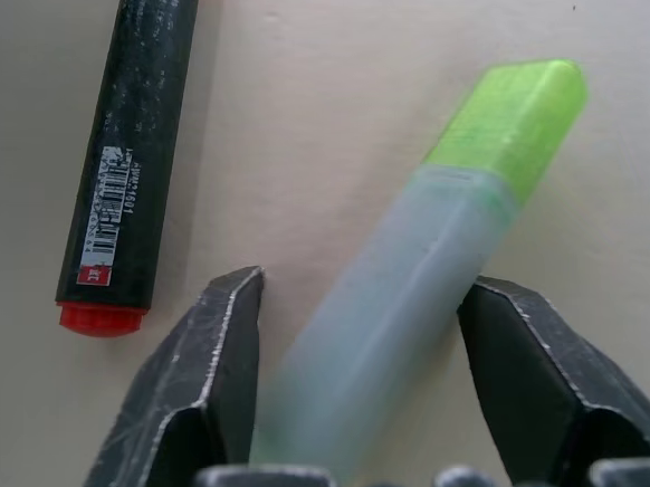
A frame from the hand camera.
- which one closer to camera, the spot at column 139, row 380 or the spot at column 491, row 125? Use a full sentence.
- The nearer to the camera, of the spot at column 139, row 380 and the spot at column 491, row 125, is the spot at column 139, row 380.
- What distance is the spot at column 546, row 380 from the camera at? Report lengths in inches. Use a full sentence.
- The distance from the camera to the spot at column 546, row 380 is 2.5 inches.
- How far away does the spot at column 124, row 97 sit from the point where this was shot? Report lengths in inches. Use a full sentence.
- The spot at column 124, row 97 is at a depth of 3.8 inches.
